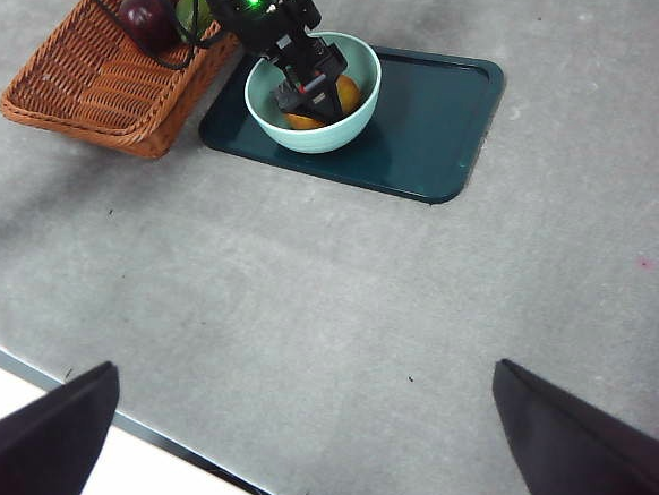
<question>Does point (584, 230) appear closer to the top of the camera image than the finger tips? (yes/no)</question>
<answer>Yes.</answer>
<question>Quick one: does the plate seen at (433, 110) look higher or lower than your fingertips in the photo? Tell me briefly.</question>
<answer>The plate seen at (433, 110) is higher in the photo.</answer>
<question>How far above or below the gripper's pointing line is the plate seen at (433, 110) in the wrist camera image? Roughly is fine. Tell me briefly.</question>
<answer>Estimate: 25 millimetres up.</answer>
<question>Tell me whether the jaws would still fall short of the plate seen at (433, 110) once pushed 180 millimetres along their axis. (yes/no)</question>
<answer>yes</answer>
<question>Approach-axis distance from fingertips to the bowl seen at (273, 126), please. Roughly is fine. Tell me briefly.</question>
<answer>Something like 360 millimetres.</answer>
